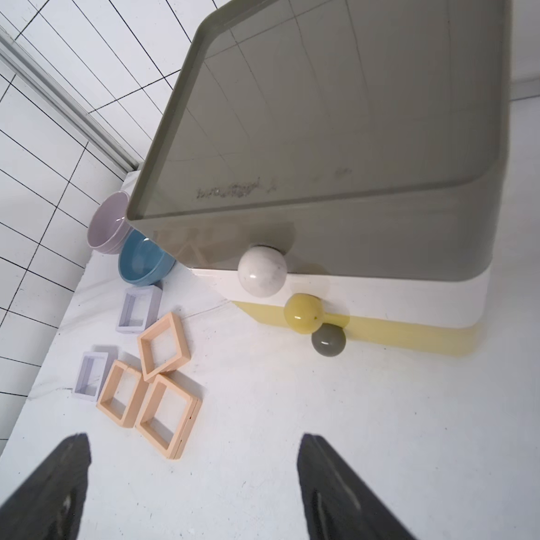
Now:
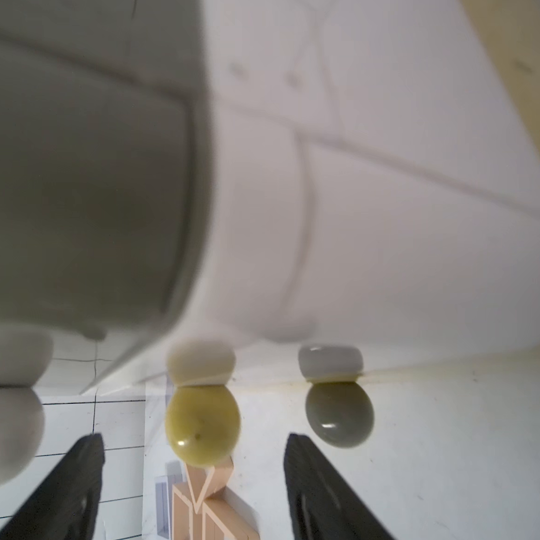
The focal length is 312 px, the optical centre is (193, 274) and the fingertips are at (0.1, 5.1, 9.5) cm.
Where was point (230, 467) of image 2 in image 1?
[188, 358]
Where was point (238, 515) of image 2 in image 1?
[185, 388]
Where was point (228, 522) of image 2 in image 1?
[180, 390]
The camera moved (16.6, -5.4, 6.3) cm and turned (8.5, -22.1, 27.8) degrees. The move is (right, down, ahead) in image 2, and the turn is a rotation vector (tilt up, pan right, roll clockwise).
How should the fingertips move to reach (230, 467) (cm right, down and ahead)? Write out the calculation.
Same point in image 1: (188, 358)
Lens distortion: small
With the camera's turn undone = (188, 358) rotated by (-8.5, 22.1, -27.8) degrees = (373, 380)
Parallax in x = 373 - 230 = 143 px
Pixels from centre = 373 - 193 = 180 px
Depth = (focal length * move right - pixels from centre * move ahead) / parallax = (312 * 16.6 - 180 * 6.3) / 143 = (5179.2 - 1134) / 143 = 4045.2 / 143 = 28.3 cm
Right of the camera: about 3.3 cm
Down from the camera: about 16.4 cm
From the fingertips = (right, down, depth) - fingertips = (3.3, 16.4, 28.3) - (0.1, 5.1, 9.5) = (3.2, 11.3, 18.8) cm
Between the fingers? no
